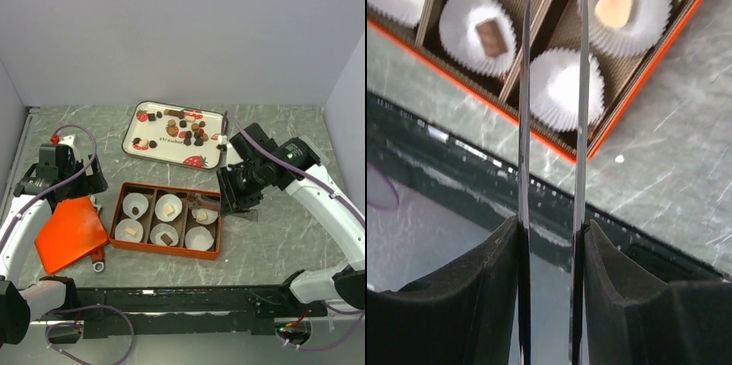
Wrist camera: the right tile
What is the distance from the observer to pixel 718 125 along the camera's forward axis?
1.048 feet

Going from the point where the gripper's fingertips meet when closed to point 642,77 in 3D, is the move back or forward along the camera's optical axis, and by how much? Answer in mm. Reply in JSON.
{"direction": "forward", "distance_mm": 120}

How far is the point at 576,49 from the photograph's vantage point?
0.31m

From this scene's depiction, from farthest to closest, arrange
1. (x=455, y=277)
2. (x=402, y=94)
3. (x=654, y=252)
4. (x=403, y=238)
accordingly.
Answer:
(x=403, y=238) > (x=402, y=94) > (x=654, y=252) > (x=455, y=277)

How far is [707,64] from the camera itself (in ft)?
0.98

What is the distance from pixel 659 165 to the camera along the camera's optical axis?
1.182 ft

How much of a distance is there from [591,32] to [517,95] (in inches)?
3.77

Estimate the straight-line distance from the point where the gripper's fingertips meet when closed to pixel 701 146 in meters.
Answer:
0.25

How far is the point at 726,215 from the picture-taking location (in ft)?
1.18

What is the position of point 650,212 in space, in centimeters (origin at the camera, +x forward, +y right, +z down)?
(39.2, 12.2, 3.6)

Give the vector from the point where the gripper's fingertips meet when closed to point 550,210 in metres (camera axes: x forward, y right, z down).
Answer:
(0.292, 0.001, 0.019)

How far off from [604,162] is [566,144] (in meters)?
0.07

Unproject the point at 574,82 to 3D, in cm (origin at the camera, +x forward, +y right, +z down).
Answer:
(34.0, 2.6, -10.3)

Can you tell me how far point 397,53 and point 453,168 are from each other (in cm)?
15.9

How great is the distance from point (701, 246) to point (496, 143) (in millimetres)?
283

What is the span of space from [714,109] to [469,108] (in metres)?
0.28

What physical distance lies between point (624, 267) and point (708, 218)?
1.069ft

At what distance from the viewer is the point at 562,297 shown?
20.01 inches

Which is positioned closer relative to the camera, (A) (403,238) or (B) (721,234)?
(B) (721,234)

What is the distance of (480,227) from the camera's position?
500 mm

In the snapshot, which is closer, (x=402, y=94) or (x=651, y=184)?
(x=651, y=184)

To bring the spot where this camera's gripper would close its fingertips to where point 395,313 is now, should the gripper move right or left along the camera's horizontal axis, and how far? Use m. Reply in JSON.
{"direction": "left", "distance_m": 0.021}

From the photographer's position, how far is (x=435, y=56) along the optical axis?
0.34 m

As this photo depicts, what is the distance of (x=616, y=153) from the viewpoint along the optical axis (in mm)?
372

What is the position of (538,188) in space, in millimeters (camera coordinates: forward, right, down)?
(433, -14, 8)

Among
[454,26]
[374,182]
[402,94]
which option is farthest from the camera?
[374,182]
